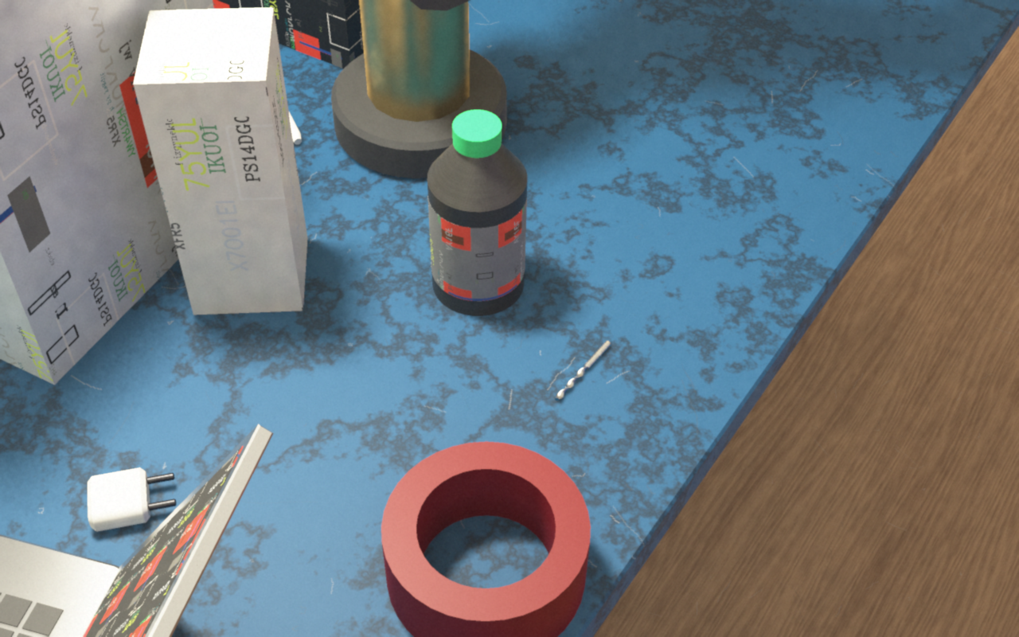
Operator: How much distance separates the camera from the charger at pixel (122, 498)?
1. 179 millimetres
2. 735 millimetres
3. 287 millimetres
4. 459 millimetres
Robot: 2
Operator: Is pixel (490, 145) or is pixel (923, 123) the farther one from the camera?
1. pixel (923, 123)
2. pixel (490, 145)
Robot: 1
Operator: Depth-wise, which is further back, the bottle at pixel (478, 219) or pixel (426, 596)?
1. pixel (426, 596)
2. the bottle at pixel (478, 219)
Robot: 2
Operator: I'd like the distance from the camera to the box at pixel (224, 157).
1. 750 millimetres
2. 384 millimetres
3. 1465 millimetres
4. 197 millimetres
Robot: 1
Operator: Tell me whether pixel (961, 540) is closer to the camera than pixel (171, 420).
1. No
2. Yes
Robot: 1
